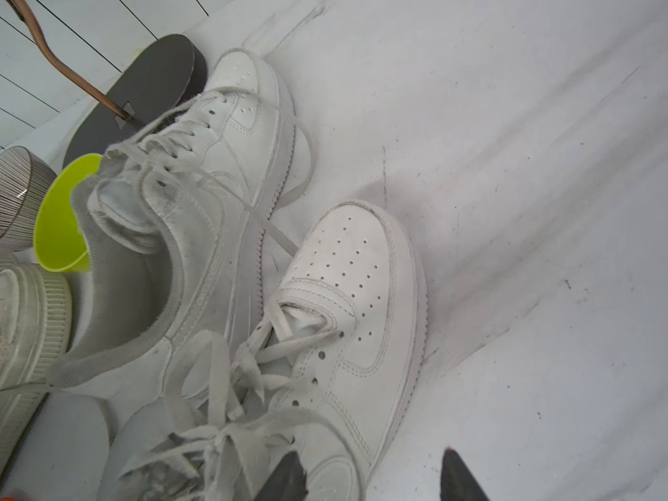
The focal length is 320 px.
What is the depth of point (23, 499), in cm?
30.8
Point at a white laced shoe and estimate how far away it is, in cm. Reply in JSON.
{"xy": [176, 204], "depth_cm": 19.3}
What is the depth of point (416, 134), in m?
0.262
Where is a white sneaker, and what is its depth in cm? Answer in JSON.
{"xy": [326, 367], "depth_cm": 17.4}
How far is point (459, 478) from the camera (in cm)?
8.0
